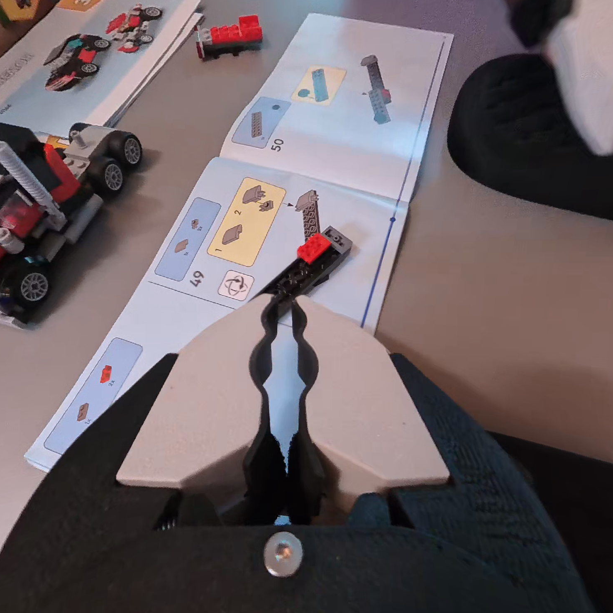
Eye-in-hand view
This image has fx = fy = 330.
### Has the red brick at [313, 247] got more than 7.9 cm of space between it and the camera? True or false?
true

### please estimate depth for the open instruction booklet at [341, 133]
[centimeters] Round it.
about 24 cm

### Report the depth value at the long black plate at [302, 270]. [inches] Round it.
about 7 in

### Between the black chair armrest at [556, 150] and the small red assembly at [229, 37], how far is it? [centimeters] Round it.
about 25 cm

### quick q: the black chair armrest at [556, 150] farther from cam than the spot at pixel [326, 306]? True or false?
true

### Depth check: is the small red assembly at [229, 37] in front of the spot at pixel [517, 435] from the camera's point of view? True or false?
false

